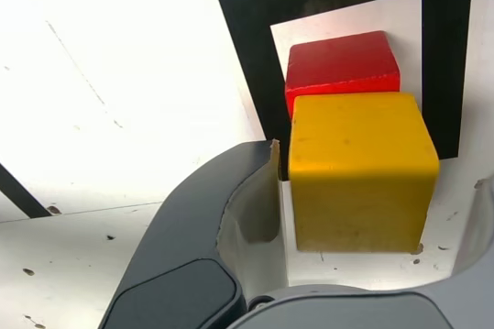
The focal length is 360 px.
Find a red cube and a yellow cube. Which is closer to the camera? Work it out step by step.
Red cube: pixel (341, 60), depth ~ 13.7 cm
Yellow cube: pixel (360, 168), depth ~ 9.7 cm
Comparison: 9.7 < 13.7
Answer: yellow cube
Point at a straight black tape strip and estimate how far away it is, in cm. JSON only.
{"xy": [7, 187], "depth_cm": 23.7}
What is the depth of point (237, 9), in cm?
14.9
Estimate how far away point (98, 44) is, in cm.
16.4
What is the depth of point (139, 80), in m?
0.175
